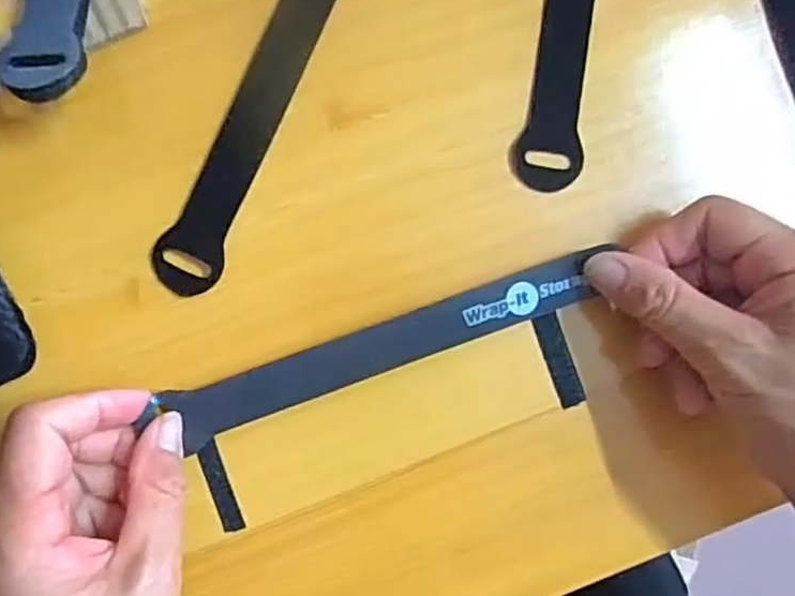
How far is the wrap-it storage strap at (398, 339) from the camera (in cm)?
27.4
